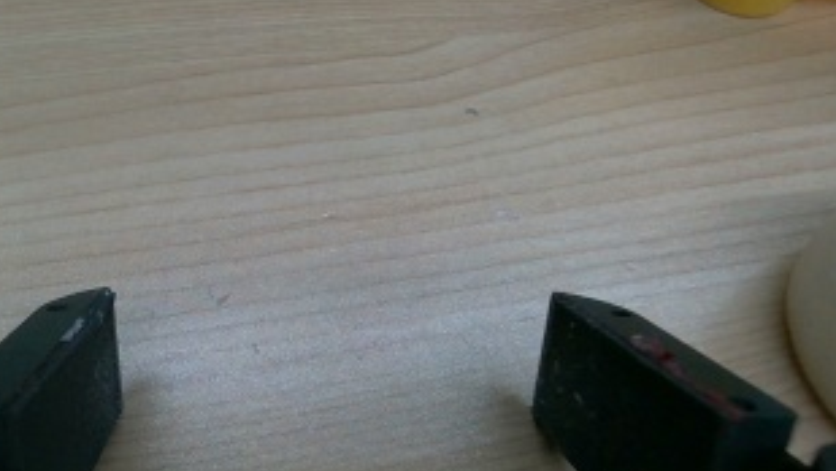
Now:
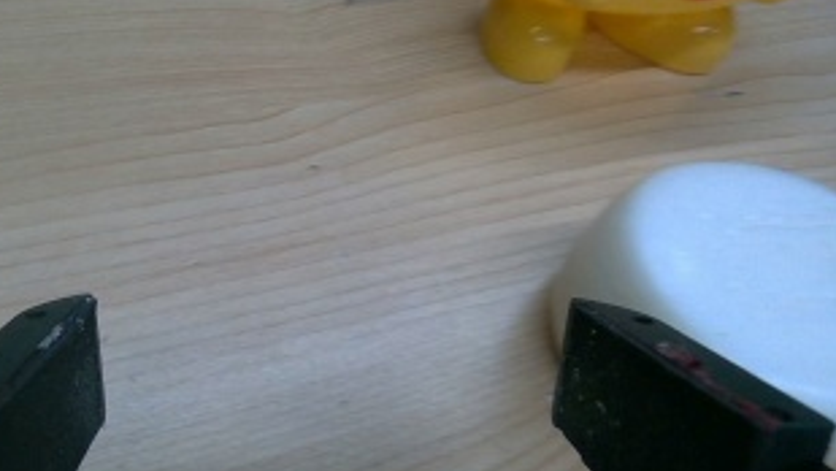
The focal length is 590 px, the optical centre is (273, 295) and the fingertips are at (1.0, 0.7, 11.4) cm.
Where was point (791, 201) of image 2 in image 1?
out of view
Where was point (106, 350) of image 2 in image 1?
[224, 313]
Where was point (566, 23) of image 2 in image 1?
out of view
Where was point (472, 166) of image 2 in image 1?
[671, 117]
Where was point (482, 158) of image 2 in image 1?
[685, 108]
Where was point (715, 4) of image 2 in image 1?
out of view
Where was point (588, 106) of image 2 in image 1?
[825, 47]
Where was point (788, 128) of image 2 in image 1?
out of view
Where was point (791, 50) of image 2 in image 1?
out of view
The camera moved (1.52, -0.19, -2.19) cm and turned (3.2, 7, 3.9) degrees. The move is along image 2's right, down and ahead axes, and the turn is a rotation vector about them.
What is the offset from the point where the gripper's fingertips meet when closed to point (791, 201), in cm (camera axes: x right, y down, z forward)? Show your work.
Match in image 1: out of view, so can't triangulate
Depth by eye ≈ 12.2 cm
Right of the camera = (x - centre x) · depth / focal length = (791 - 273) · 12.2 / 590 = 10.7 cm
Down from the camera = (y - centre y) · depth / focal length = (201 - 295) · 12.2 / 590 = -1.9 cm
Offset = (right, down, depth) - fingertips = (10.7, -1.9, 12.2) - (1.0, 0.7, 11.4) = (9.7, -2.6, 0.8) cm
Between the fingers? no
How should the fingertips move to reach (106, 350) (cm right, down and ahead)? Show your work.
Match in image 1: (224, 313)
Lens distortion: small
Corrected for the turn = (224, 313) rotated by (-3.2, -7, -3.9) degrees = (153, 353)
Disparity in x = 153 - 106 = 47 px
Pixels from centre = 153 - 273 = -120 px
Depth = (focal length · move right - pixels from centre · move ahead) / disparity = (590 · 1.52 - (-120) · (-2.19)) / 47 = (896.8 - 262.8) / 47 = 634 / 47 = 13.5 cm
Right of the camera = (x - centre x) · depth / focal length = (106 - 273) · 13.5 / 590 = -3.8 cm
Down from the camera = (y - centre y) · depth / focal length = (350 - 295) · 13.5 / 590 = 1.3 cm
Offset = (right, down, depth) - fingertips = (-3.8, 1.3, 13.5) - (1.0, 0.7, 11.4) = (-4.8, 0.6, 2.1) cm
Between the fingers? no
